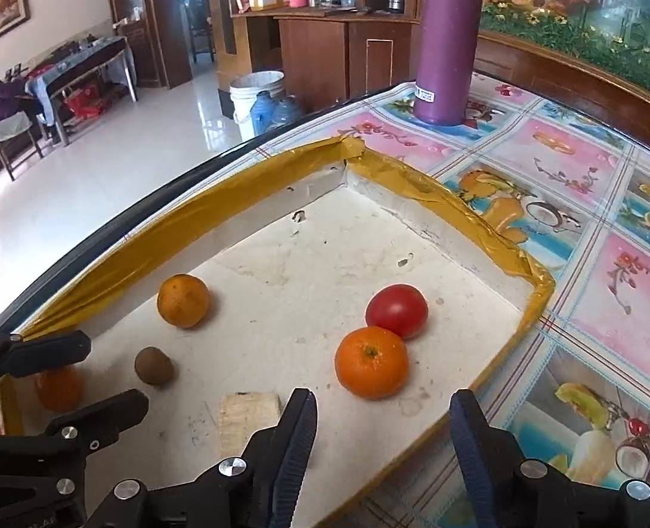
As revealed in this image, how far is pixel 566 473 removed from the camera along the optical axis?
0.132 metres

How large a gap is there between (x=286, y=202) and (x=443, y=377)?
0.166 metres

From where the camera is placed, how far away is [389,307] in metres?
0.184

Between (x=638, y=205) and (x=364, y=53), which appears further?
(x=364, y=53)

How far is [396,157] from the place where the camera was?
33.6cm

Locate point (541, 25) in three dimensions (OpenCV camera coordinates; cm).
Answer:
(65.0, -80.7, 85.2)

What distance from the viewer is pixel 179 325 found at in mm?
205

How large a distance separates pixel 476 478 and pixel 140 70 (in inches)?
171.48

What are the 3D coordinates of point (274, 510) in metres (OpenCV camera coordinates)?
(-0.013, 0.052, 0.065)

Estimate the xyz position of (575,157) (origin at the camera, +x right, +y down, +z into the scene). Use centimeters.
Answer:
(27.7, -13.1, 33.3)

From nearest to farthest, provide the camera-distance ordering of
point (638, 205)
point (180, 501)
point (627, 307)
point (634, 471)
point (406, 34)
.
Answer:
point (180, 501) < point (634, 471) < point (627, 307) < point (638, 205) < point (406, 34)

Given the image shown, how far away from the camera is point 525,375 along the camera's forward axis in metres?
0.174

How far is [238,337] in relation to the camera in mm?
208

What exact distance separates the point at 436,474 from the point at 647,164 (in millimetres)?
434

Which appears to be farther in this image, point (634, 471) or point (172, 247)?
point (172, 247)

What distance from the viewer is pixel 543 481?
0.058 metres

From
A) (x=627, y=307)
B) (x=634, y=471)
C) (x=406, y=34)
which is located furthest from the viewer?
(x=406, y=34)

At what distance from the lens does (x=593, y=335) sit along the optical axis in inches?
7.24

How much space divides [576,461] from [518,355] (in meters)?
0.071

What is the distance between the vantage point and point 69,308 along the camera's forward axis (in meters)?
0.193

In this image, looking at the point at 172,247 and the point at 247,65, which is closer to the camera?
the point at 172,247

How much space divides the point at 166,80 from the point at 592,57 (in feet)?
11.833

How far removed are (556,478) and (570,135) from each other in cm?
43.7
